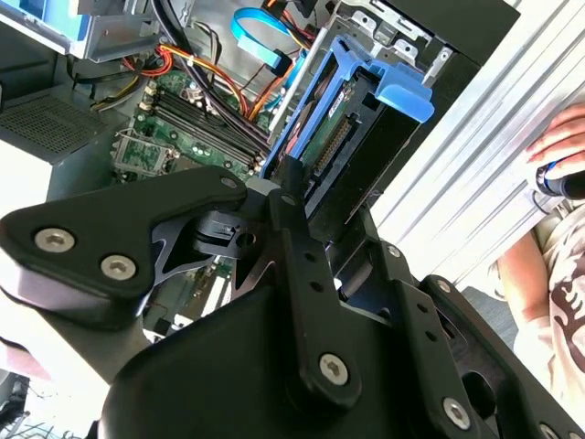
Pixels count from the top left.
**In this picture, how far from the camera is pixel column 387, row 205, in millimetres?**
485 mm

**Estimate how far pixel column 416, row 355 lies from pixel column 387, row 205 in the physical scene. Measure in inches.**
16.7 in

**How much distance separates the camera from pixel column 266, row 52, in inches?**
8.9 in

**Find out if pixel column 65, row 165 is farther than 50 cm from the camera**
no

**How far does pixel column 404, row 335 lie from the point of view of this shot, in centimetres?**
8.3 cm

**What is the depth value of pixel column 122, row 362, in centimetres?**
6.4 cm

